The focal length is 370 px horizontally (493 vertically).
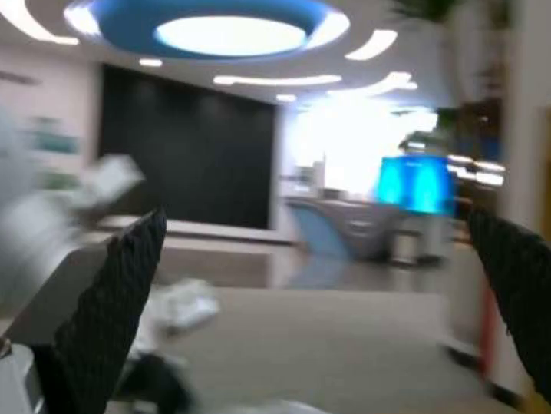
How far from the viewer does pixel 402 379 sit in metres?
1.672

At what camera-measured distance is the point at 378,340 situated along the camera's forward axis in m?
2.221

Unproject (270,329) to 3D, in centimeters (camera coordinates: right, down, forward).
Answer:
(-2.7, 55.5, 221.2)

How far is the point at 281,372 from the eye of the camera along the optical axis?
1652 millimetres

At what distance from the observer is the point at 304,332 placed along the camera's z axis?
2245mm

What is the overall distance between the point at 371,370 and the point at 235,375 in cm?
65.5

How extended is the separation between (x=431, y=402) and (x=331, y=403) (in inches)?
16.76

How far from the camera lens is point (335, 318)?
2.673 meters

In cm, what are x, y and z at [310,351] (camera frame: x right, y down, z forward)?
(18.6, 57.1, 192.6)

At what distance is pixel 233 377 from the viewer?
1.534 m

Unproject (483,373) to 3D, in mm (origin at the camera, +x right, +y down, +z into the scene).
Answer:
(1038, 623, 1778)

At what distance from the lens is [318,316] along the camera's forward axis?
8.811 ft

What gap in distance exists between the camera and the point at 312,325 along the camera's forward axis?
2417mm

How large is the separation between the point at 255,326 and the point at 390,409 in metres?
1.024

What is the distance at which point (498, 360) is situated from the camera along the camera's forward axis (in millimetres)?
1556

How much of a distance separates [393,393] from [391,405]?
0.102 metres
